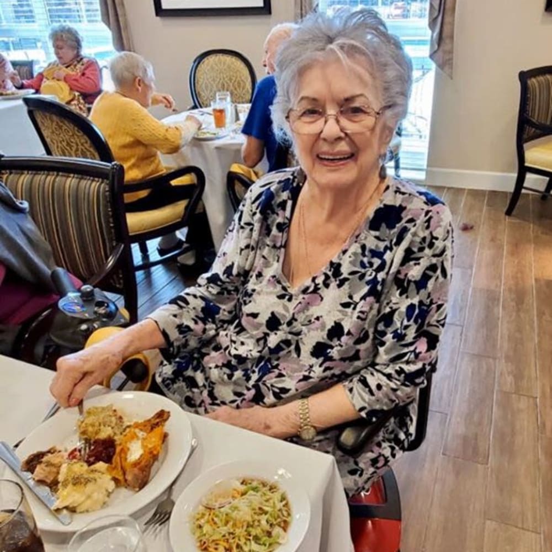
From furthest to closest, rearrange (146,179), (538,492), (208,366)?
(146,179) → (538,492) → (208,366)

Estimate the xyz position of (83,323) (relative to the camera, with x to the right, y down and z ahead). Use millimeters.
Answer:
(-452, 111, 1172)

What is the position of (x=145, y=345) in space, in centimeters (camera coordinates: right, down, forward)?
(-30, 16, 115)

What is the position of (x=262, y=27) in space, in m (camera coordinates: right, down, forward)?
(-0.11, -2.05, 4.13)

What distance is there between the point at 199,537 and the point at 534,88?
3.49 meters

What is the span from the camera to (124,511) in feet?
2.28

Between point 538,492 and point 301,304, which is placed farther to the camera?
point 538,492

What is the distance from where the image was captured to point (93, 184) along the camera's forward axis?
1656mm

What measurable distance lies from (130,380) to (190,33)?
13.3 ft

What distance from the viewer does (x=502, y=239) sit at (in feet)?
10.6

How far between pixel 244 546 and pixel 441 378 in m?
1.67

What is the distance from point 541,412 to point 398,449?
3.51ft

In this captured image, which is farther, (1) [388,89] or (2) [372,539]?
(2) [372,539]

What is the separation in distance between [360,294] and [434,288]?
16 centimetres

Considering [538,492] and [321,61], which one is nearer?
[321,61]

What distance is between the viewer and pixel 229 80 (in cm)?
397

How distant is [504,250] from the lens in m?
3.11

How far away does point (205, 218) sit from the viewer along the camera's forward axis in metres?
3.02

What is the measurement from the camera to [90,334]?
3.76ft

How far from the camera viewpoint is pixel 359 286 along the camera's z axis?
1.11m

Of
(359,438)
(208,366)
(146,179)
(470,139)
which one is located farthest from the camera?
(470,139)

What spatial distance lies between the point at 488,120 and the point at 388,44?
308 cm

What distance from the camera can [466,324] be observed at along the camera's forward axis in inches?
97.0
